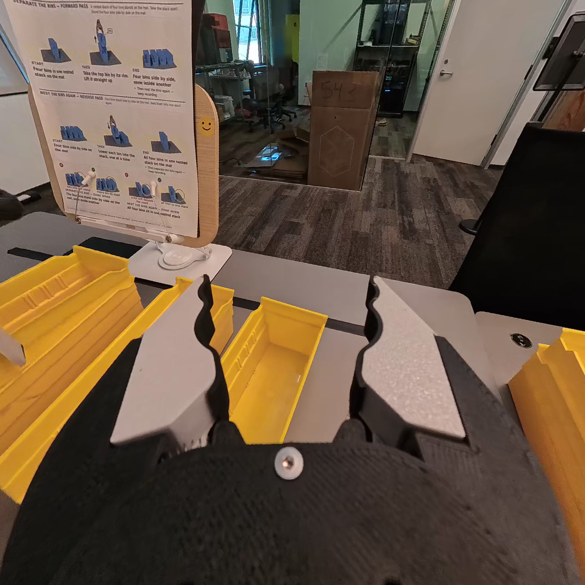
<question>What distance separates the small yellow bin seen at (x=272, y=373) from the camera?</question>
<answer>Looks like 39.8 cm.</answer>
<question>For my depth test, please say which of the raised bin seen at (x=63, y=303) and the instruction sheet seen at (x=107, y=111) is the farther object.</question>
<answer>The instruction sheet sits farther back.</answer>
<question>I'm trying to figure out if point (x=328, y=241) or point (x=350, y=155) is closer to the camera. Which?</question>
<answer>Point (x=328, y=241), it seems.</answer>
